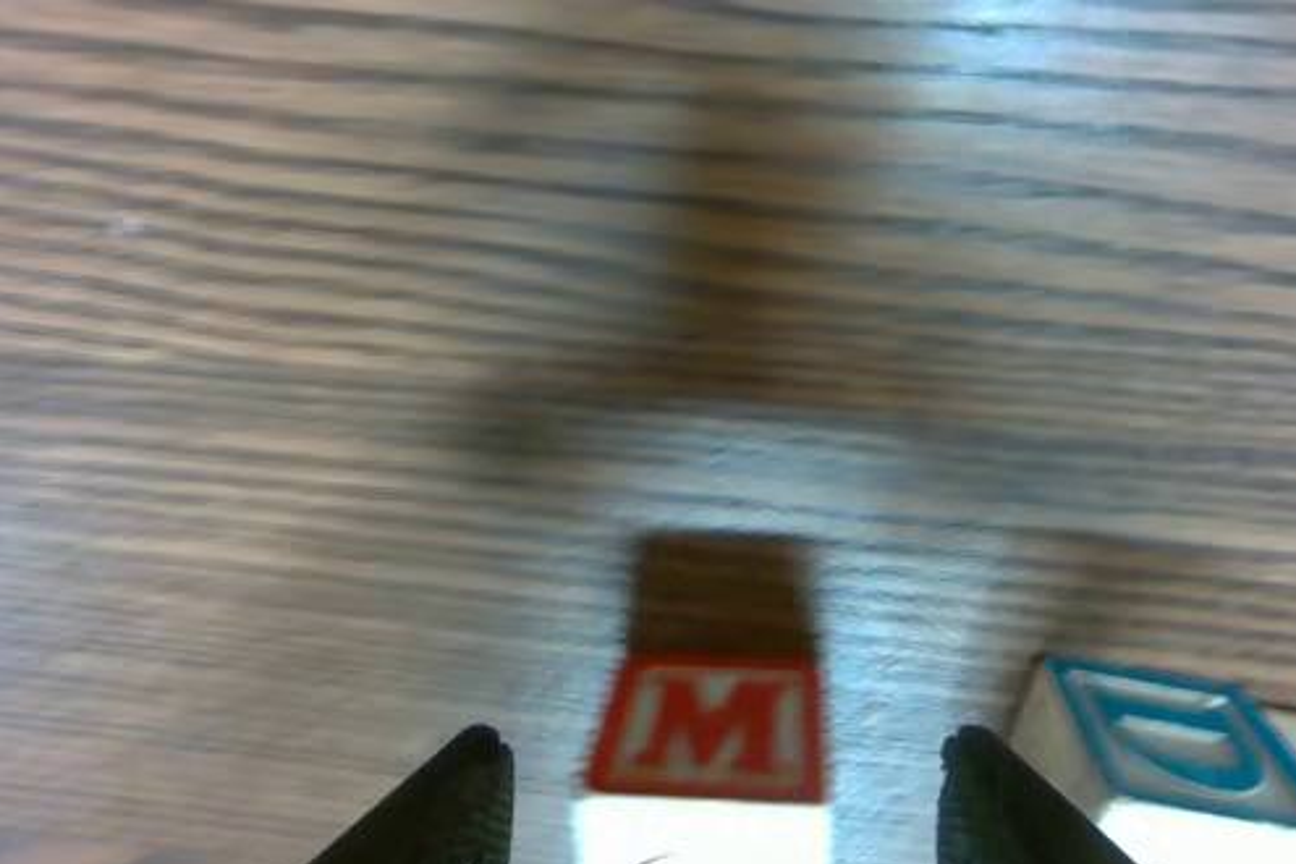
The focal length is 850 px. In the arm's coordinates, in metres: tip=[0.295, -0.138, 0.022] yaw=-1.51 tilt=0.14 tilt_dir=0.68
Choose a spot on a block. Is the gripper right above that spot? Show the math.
Block: pixel (700, 810)
Going straight down, the gripper lands at: (710, 734)
Offset right in the image ≈ 0.000 m
Offset up in the image ≈ -0.005 m
Image right, in the arm's axes = (cos(yaw), sin(yaw)) = (cos(-1.51), sin(-1.51)) = (0.061, -0.998)
Image up, in the arm's axes = (-sin(yaw), cos(yaw)) = (0.998, 0.061)
Move = offset right × image right + offset up × image up = 0.000 × (0.061, -0.998) + (-0.005) × (0.998, 0.061) = (-0.005, 0.000) m
New position = tip + move = (0.295, -0.138) + (-0.005, 0.000) = (0.290, -0.138) m
Length of the move = √((-0.005)² + 0.000²) = 0.005 m
Lined up (within 0.02 m)? 0.005 < 0.02, so yes
